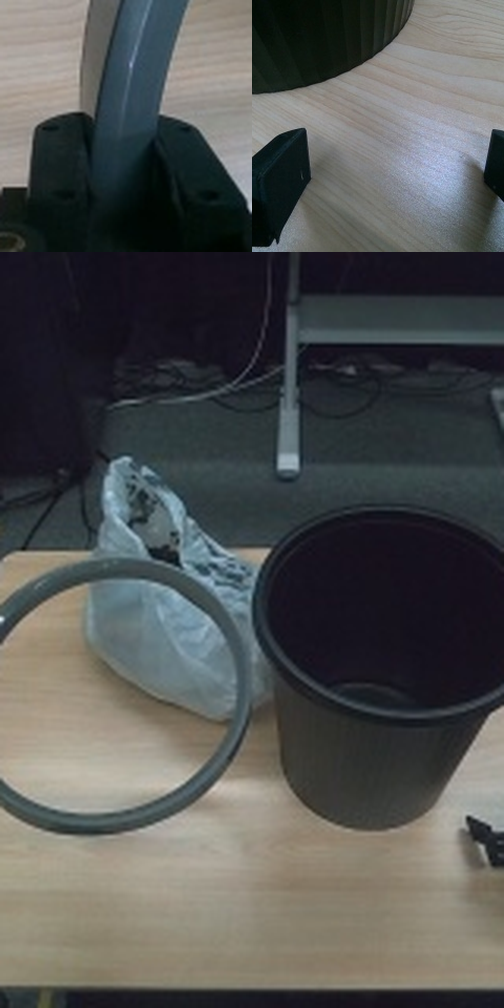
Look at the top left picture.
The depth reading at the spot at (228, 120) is 0.359 meters.
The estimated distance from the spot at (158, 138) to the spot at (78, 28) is 0.244 meters.
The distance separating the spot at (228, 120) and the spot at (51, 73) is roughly 0.119 meters.
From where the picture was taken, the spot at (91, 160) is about 0.093 meters away.
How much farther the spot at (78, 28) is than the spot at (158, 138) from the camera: 0.233 meters.
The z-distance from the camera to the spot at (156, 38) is 0.089 meters.
